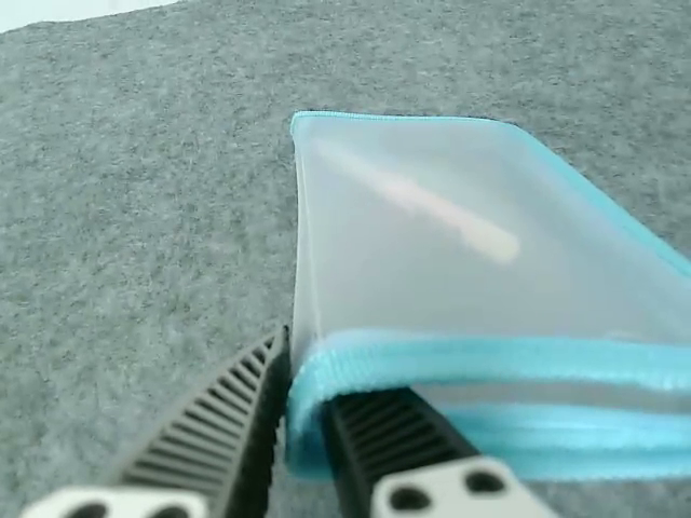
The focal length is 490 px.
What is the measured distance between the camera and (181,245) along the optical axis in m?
0.223

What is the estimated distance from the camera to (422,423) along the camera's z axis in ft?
0.287

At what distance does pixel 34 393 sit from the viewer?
19.3cm

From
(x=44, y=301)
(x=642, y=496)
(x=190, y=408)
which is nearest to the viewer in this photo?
(x=190, y=408)

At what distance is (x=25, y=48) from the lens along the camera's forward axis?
0.305m

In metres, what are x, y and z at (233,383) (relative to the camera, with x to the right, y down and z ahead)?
(-0.023, 0.025, 0.099)

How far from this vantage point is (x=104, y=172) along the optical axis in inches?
9.74

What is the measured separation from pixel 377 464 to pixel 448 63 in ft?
0.893

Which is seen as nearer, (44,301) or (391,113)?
(44,301)

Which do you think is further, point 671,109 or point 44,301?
point 671,109

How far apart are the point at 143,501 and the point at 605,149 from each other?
26.2 cm

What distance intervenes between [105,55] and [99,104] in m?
0.045

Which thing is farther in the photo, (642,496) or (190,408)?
(642,496)

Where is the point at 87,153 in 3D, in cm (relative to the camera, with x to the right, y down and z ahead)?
(-13.3, -5.7, 25.4)

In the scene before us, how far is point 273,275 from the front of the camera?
21.4 centimetres

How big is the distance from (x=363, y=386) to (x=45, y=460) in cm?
15.0

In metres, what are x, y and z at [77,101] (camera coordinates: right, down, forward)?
(-0.151, -0.091, 0.277)

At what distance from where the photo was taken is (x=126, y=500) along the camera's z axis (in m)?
0.072

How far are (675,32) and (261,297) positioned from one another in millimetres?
300

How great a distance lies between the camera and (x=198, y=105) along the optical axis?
272mm

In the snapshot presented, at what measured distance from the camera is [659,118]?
10.20 inches

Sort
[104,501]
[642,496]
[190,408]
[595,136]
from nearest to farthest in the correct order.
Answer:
1. [104,501]
2. [190,408]
3. [642,496]
4. [595,136]

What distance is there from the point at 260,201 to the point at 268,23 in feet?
0.496
